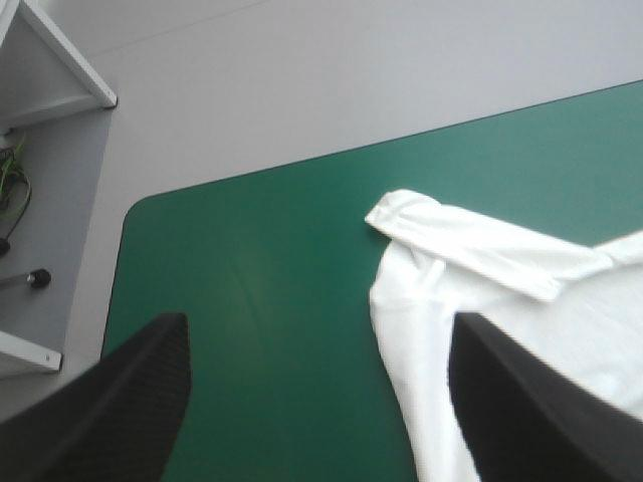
sensor-to-surface at (265, 412) distance = 43.6 centimeters
sensor-to-surface at (554, 109) distance = 51.7 centimeters
sensor-to-surface at (532, 253) distance = 43.6 centimeters
sensor-to-surface at (135, 277) distance = 55.6 centimeters
sensor-to-surface at (401, 446) distance = 39.2 centimeters
sensor-to-surface at (230, 224) distance = 55.8 centimeters
